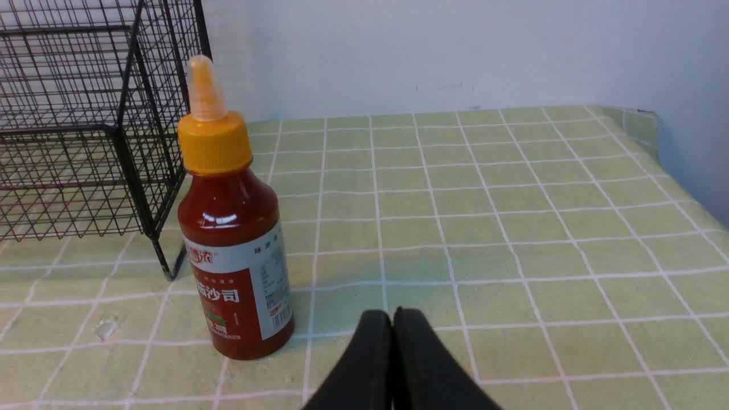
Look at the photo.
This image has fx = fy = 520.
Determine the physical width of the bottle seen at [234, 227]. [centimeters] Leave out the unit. 5.1
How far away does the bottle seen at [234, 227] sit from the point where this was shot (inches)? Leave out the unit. 10.1
